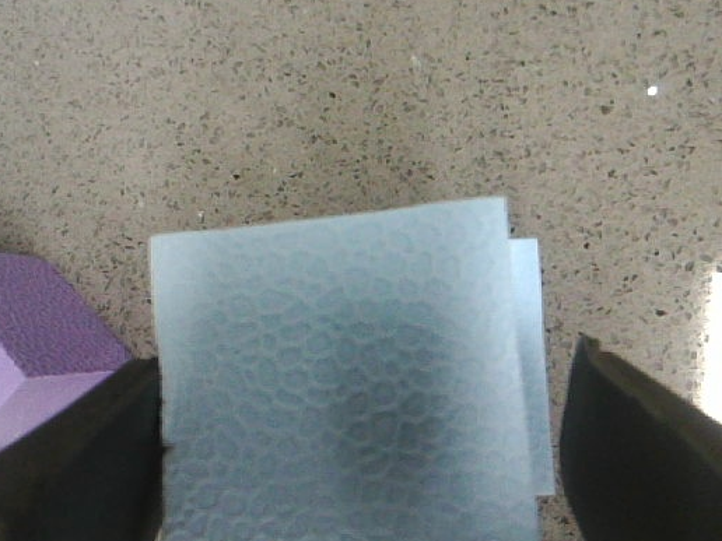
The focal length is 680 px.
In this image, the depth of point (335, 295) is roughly 10.7 centimeters.
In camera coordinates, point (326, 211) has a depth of 24.2 centimeters.
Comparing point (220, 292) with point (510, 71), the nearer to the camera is point (220, 292).
